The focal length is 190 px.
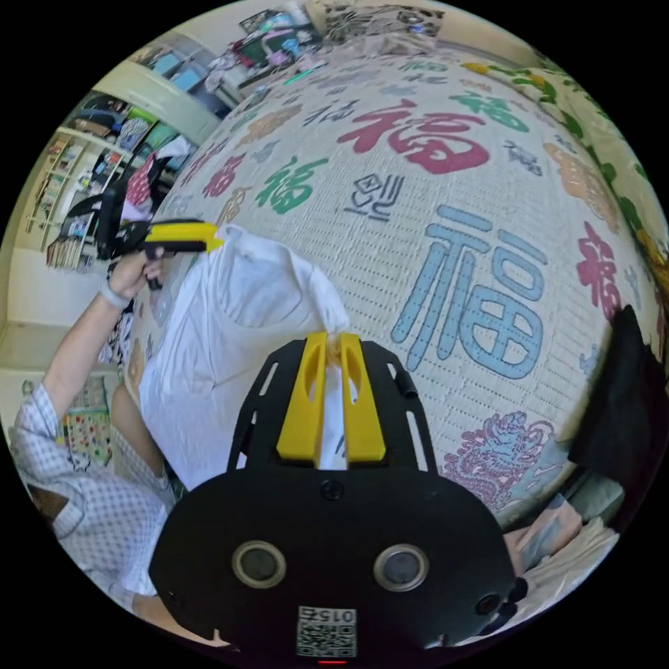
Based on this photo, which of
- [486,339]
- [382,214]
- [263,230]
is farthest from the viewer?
[263,230]

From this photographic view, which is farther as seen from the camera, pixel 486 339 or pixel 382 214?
pixel 382 214

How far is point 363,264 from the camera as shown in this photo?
0.595 ft

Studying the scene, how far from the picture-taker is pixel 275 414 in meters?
0.070

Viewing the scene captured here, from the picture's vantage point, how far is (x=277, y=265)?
0.684ft

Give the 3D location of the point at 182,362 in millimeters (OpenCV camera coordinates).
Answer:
(-256, 36, 270)

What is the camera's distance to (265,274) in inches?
8.49

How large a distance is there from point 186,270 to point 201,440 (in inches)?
12.47

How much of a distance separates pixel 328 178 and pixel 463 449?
1.115ft

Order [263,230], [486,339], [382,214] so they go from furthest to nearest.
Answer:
[263,230], [382,214], [486,339]

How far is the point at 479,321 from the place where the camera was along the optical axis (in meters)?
0.143

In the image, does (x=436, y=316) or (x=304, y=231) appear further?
(x=304, y=231)

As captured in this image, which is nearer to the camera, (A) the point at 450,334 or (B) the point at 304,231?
(A) the point at 450,334

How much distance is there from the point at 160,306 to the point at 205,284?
0.233 m

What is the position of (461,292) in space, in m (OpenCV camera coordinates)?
(0.113, -0.043, 0.149)

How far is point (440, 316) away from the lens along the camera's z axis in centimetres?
15.6

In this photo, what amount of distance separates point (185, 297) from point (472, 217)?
401 mm

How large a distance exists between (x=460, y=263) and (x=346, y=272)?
0.110 m

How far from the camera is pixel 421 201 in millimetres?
160

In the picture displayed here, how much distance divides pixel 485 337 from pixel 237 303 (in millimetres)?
278

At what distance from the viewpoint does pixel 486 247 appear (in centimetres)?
13.9

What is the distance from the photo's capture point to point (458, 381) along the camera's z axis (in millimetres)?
148

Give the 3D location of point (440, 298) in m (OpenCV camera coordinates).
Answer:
(0.094, -0.038, 0.156)
